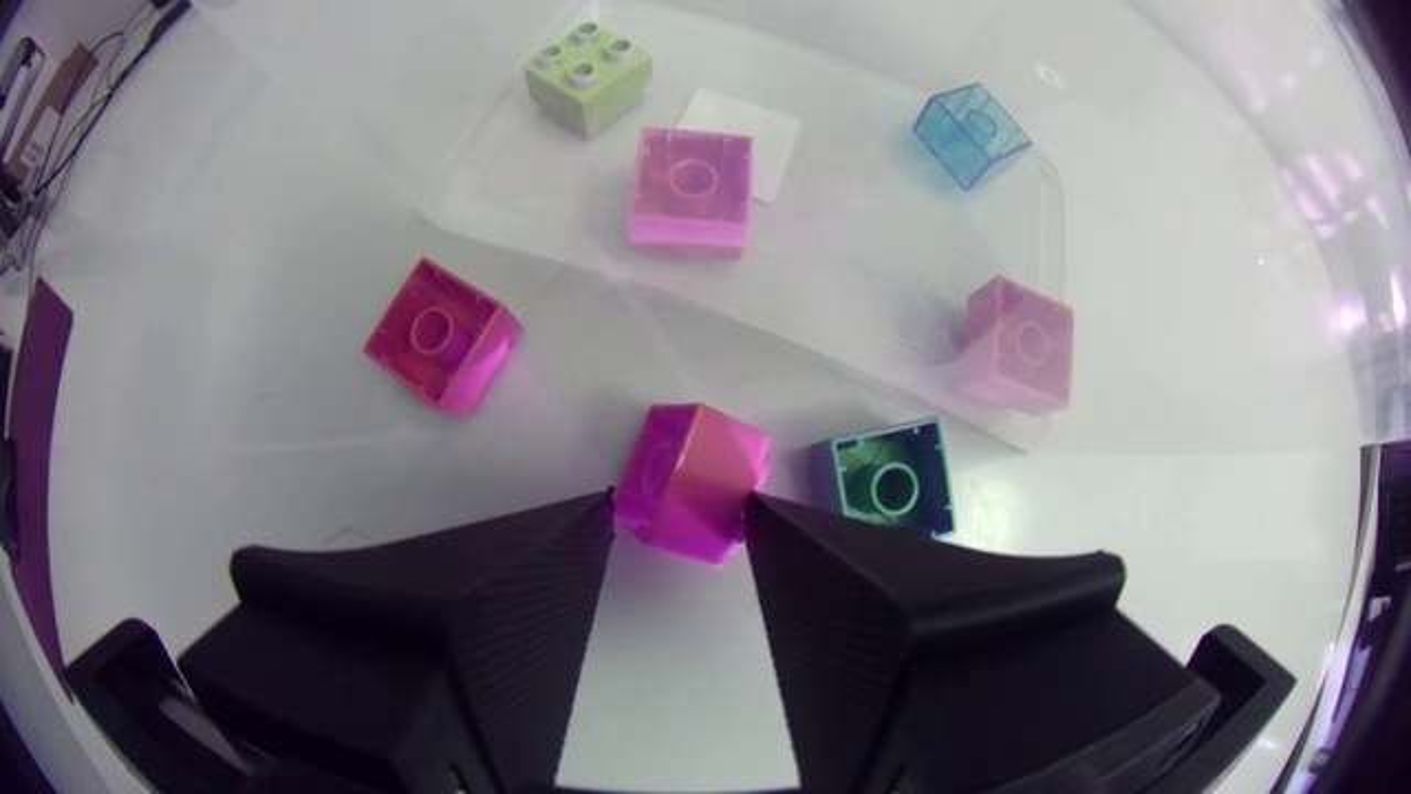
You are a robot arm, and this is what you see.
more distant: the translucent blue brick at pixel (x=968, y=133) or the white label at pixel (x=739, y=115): the white label
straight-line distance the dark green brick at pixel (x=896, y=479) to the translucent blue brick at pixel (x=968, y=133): 4.6 inches
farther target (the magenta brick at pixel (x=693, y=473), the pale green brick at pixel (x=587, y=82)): the pale green brick
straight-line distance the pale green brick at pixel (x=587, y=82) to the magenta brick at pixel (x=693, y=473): 4.8 inches
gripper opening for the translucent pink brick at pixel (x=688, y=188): 1.3 inches
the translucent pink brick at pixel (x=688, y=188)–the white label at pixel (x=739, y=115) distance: 2.2 inches
